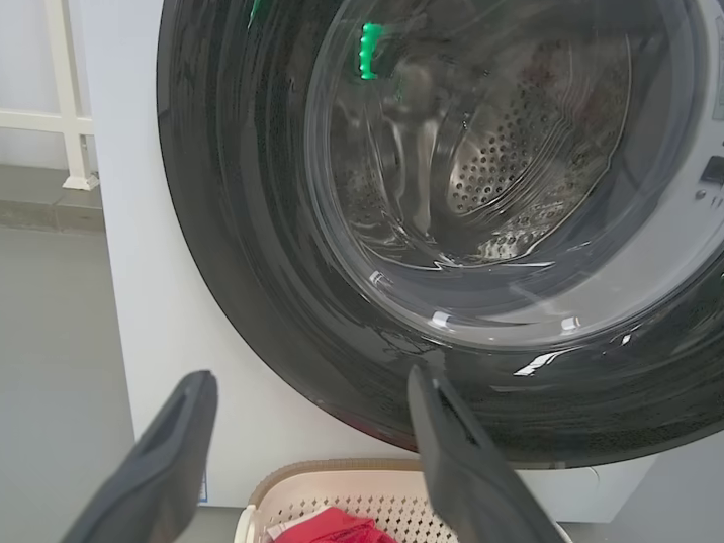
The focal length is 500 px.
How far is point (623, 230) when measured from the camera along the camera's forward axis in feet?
1.46

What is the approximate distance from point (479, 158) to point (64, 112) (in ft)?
3.21

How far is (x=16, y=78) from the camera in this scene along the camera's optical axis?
1025 millimetres

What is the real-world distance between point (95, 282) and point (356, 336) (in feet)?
2.45

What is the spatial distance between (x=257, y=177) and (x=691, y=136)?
0.33 meters

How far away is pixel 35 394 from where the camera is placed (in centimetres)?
69.2

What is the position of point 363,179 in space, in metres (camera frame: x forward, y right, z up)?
(0.414, 0.000, 0.074)

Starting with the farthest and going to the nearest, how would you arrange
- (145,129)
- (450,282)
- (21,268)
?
1. (21,268)
2. (450,282)
3. (145,129)

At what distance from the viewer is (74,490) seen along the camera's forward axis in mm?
572

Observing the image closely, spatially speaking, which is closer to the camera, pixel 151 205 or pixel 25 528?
pixel 151 205

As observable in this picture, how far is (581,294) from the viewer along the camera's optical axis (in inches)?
17.93

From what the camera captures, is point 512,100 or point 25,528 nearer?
point 512,100

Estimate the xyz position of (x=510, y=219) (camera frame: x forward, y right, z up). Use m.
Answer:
(0.454, 0.127, 0.044)

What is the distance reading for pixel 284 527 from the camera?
47.9cm

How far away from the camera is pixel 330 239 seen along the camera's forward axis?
0.41 meters

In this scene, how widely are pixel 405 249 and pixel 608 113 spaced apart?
18.8cm

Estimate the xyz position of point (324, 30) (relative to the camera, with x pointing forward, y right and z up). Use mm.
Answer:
(329, -25, 153)

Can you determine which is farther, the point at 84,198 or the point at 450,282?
the point at 84,198

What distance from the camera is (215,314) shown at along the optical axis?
0.43 metres

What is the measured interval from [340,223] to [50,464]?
50.5 cm

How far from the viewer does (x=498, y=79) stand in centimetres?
39.4

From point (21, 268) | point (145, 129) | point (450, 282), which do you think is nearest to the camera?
point (145, 129)

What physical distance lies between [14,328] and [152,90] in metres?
0.69
